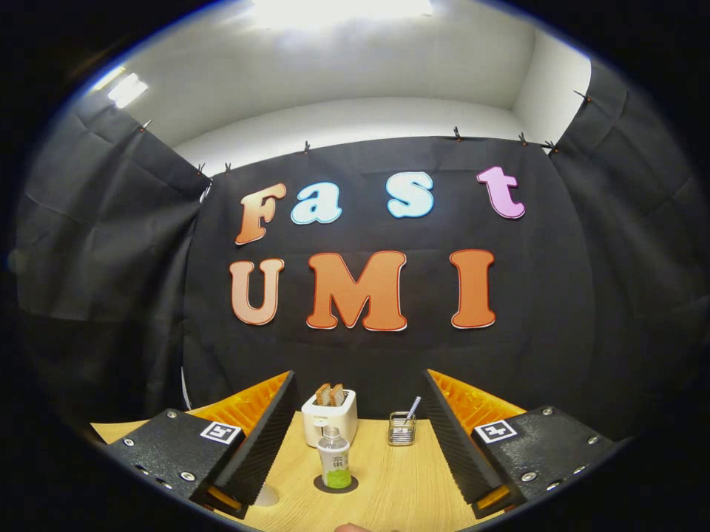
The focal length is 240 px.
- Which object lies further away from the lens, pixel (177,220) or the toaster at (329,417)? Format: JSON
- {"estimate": "pixel (177,220)"}
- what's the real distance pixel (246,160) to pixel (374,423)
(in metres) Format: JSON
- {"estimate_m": 1.788}
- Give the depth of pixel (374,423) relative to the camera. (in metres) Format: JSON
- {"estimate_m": 0.599}
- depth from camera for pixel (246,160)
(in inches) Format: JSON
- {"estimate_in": 54.9}
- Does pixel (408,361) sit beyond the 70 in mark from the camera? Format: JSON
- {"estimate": false}
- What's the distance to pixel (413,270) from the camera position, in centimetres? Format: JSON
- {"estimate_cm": 78.4}
